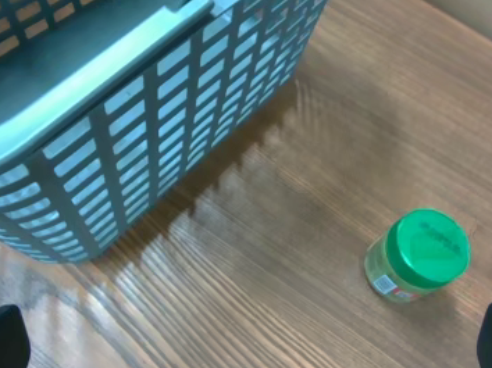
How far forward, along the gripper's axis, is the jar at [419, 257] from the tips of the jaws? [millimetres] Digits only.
233
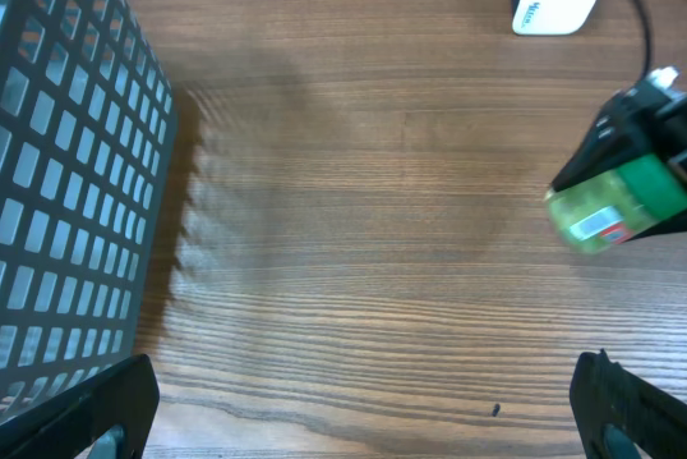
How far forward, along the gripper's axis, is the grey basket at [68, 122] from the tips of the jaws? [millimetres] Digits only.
216
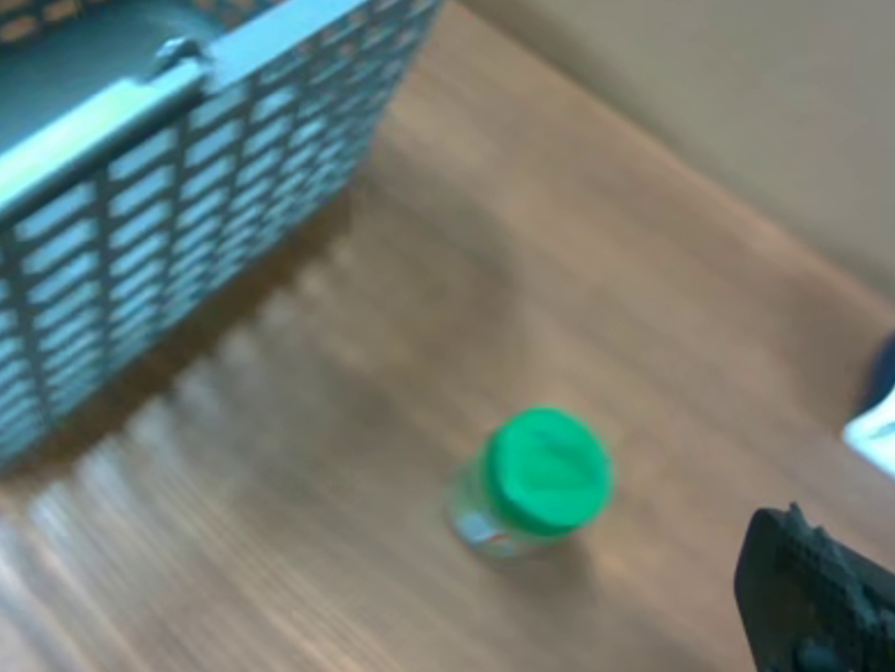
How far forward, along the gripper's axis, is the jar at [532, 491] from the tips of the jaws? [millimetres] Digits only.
231
